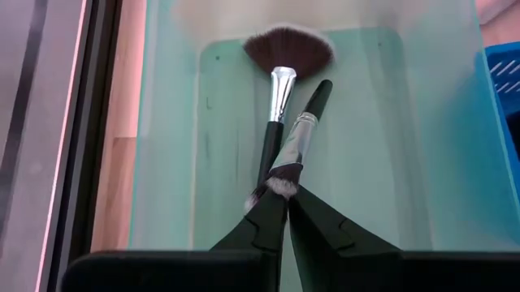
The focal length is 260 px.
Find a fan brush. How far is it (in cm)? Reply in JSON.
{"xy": [279, 77], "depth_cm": 20.2}
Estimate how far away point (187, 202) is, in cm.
20.1
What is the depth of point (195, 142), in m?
0.21
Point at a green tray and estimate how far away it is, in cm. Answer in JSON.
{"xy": [166, 162], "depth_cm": 21.0}
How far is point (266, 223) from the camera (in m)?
0.07
